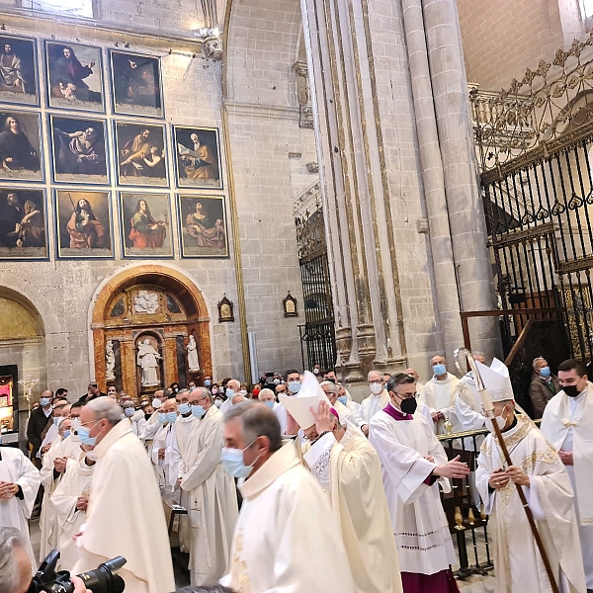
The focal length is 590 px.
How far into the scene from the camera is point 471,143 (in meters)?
10.3

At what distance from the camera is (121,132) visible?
16562 mm

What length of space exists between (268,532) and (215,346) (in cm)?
1462

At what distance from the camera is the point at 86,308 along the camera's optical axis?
50.2 feet

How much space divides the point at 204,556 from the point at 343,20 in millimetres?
9150

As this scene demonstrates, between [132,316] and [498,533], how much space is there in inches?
542

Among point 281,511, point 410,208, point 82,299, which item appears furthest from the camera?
point 82,299

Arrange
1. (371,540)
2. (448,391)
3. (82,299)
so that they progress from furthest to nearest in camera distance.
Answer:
(82,299) > (448,391) > (371,540)

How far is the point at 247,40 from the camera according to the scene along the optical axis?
714 inches

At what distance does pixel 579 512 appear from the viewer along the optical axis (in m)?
4.58

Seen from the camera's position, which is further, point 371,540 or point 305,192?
point 305,192

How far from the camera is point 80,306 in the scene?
15250mm

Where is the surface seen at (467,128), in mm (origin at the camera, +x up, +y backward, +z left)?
(2914, -10320, -2982)

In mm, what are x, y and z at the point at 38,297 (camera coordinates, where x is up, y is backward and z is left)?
(-37, -14758, 6428)

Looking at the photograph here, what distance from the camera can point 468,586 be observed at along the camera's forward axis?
482cm

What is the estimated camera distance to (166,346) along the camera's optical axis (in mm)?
16531

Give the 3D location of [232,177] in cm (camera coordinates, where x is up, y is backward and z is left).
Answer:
(355, -1769, 190)

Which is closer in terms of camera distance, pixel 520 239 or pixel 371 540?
pixel 371 540

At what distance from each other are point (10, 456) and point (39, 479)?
13.6 inches

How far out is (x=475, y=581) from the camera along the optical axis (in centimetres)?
492

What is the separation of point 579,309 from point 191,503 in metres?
7.52

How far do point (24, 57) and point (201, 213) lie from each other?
20.0ft

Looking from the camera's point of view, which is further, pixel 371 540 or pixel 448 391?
pixel 448 391
